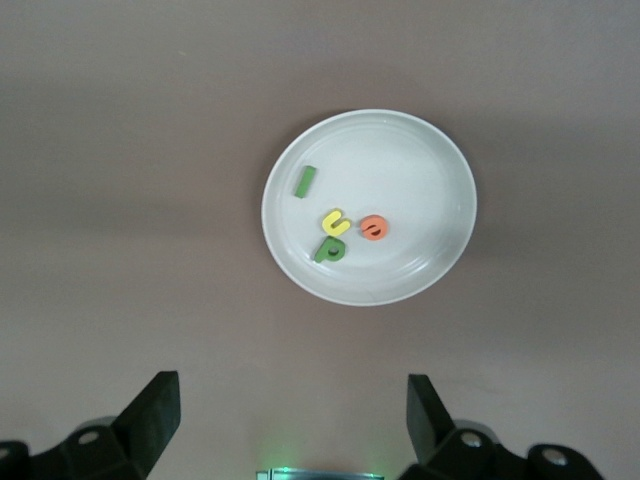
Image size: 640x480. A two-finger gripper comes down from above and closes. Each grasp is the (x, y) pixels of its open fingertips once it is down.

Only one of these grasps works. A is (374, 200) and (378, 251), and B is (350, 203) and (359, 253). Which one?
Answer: A

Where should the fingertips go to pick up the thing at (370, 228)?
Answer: [[358, 239], [387, 211]]

